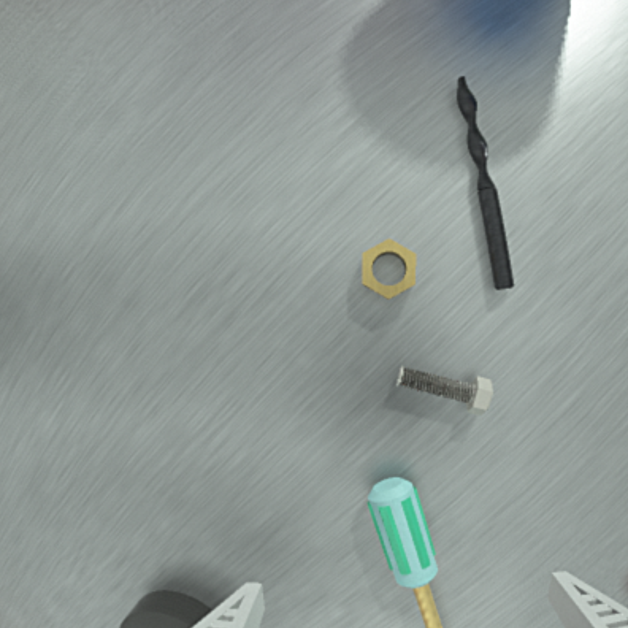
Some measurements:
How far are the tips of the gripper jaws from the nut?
11.4 centimeters
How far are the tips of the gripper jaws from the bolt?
8.7 centimeters
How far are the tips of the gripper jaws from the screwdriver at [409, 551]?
7.1 centimeters
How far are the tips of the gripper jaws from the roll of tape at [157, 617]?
14.4 centimeters
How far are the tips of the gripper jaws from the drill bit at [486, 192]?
14.0 centimeters
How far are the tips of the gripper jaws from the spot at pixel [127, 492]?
14.9 centimeters
